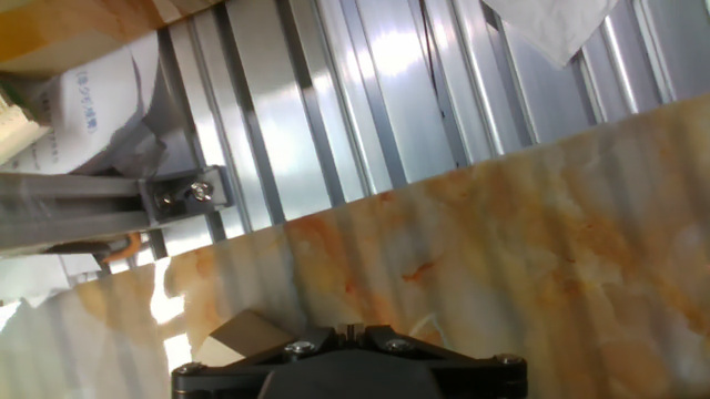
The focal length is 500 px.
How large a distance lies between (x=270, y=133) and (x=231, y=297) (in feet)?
0.349

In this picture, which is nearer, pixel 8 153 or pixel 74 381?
pixel 8 153

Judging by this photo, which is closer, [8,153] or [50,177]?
[50,177]

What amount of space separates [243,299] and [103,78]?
0.545ft

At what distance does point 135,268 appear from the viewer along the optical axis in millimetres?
324

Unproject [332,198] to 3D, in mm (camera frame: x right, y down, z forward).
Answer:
(-16, 2, 310)

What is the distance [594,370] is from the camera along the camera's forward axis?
0.953 feet

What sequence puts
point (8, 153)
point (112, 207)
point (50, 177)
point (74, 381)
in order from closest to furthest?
point (50, 177) → point (112, 207) → point (8, 153) → point (74, 381)

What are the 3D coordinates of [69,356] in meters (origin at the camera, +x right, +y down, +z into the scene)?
(-0.189, 0.105, 0.328)

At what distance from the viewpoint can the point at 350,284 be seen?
1.010 ft

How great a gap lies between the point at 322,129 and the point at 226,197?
0.074 meters

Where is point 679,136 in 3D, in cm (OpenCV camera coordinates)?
(18.3, -3.3, 28.7)

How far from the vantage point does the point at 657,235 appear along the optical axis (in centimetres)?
28.7

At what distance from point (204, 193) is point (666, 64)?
28.3 centimetres

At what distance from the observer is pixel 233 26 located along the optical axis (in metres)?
0.318

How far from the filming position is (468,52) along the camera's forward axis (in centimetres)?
30.2

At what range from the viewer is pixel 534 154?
11.64 inches

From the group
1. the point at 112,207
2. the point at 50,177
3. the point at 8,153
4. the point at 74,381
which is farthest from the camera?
the point at 74,381

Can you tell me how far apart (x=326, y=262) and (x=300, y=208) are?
0.122ft

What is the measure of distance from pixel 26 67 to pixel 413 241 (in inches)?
10.05

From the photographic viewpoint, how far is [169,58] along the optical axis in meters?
0.322

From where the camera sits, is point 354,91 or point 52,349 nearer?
point 354,91

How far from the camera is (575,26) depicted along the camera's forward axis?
29.4 centimetres
